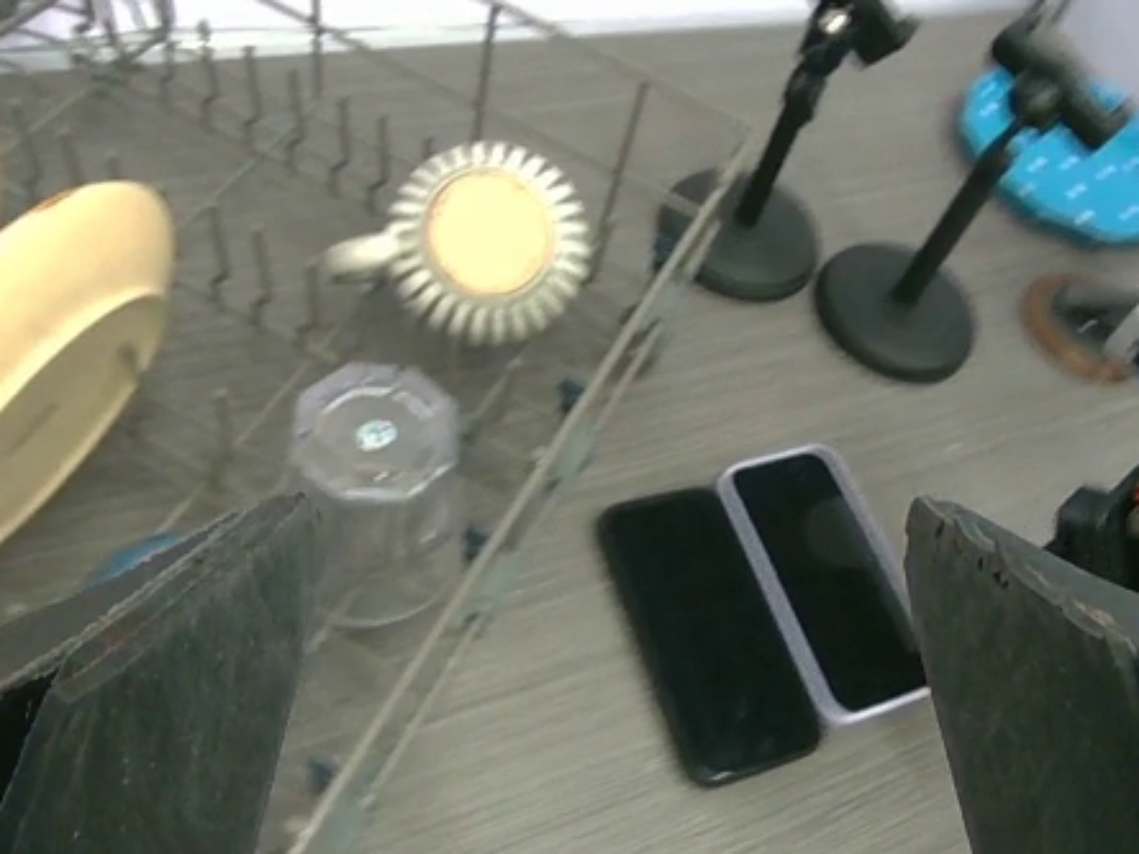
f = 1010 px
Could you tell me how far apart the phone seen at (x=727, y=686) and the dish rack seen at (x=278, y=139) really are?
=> Just about 424 millimeters.
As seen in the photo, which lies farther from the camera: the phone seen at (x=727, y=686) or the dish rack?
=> the dish rack
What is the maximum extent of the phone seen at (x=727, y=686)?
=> About 147 millimeters, I think.
